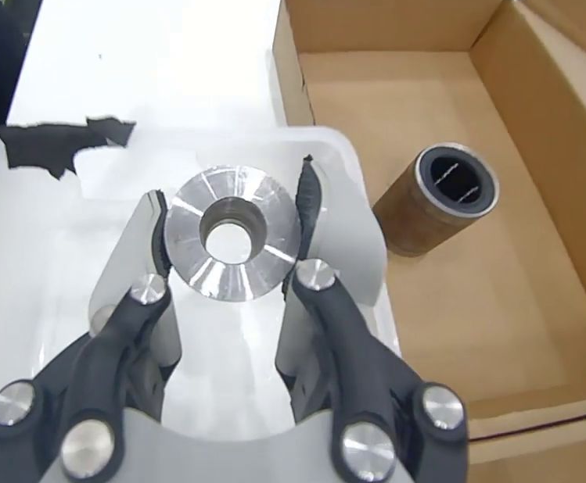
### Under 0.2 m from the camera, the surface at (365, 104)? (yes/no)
No

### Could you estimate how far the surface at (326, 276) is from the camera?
0.093 m

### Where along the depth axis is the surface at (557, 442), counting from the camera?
0.190 m

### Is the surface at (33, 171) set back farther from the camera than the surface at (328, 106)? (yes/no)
No

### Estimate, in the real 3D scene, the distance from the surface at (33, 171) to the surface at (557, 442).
0.293 m

